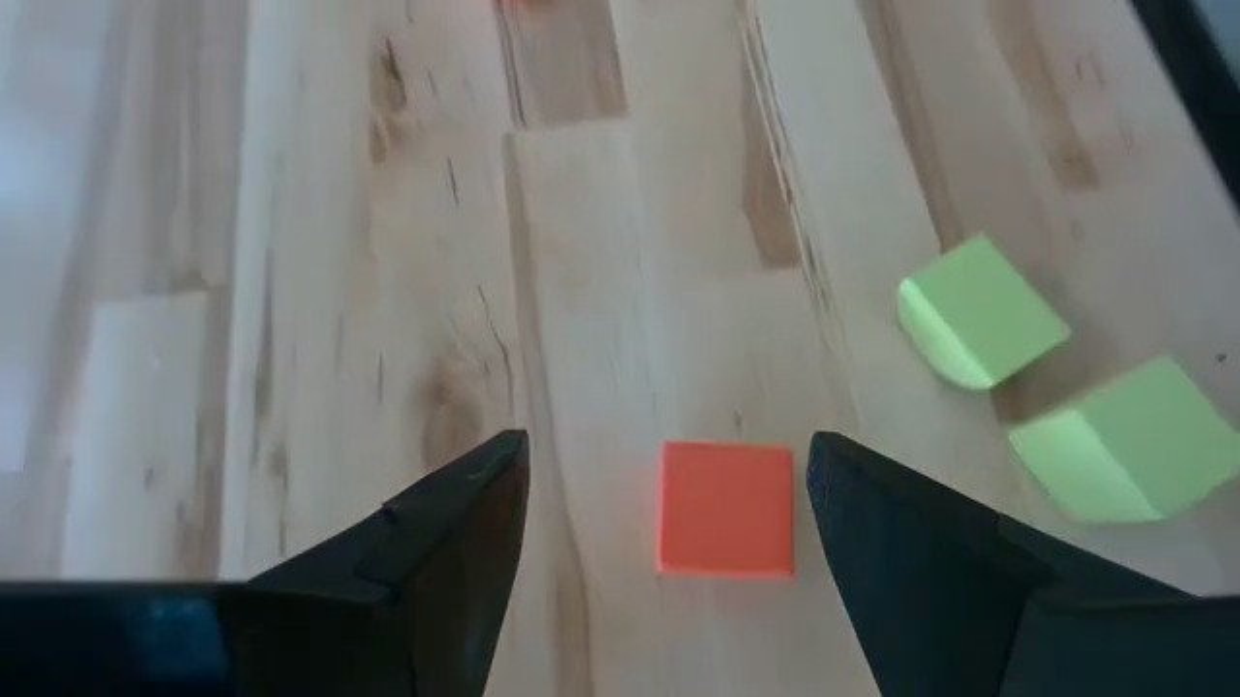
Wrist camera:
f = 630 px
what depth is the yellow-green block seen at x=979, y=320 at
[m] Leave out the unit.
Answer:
0.165
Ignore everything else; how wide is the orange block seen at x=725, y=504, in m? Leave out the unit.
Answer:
0.029
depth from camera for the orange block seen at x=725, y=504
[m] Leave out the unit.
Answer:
0.140
